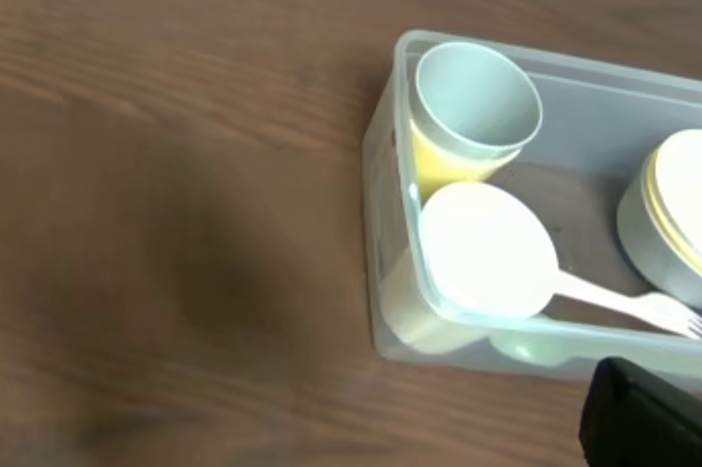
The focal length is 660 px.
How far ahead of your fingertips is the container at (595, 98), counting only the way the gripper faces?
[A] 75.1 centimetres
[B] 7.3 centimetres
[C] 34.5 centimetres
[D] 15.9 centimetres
[C] 34.5 centimetres
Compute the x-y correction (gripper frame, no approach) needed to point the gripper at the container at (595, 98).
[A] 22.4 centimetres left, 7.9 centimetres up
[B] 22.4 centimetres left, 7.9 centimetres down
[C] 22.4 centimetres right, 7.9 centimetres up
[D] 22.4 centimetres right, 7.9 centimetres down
[D] 22.4 centimetres right, 7.9 centimetres down
